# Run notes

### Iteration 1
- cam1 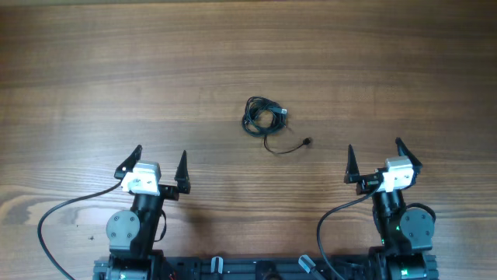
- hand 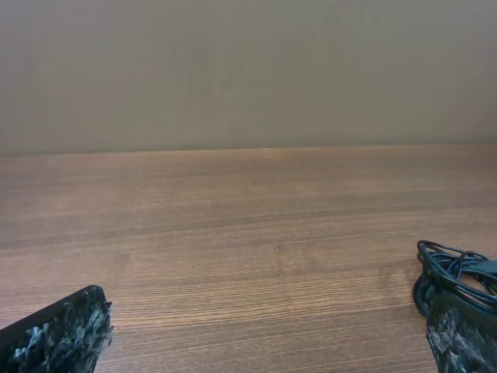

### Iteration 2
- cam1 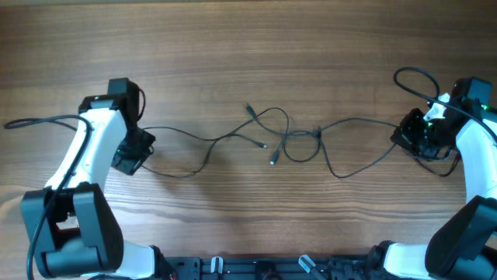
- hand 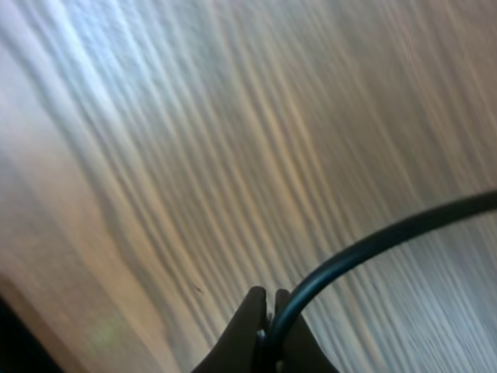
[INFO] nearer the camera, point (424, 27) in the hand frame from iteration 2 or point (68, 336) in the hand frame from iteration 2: point (424, 27) in the hand frame from iteration 2
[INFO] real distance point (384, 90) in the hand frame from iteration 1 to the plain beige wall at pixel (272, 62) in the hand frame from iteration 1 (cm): 22
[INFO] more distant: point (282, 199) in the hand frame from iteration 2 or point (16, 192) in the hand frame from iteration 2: point (16, 192) in the hand frame from iteration 2
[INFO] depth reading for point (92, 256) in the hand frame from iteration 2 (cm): 20
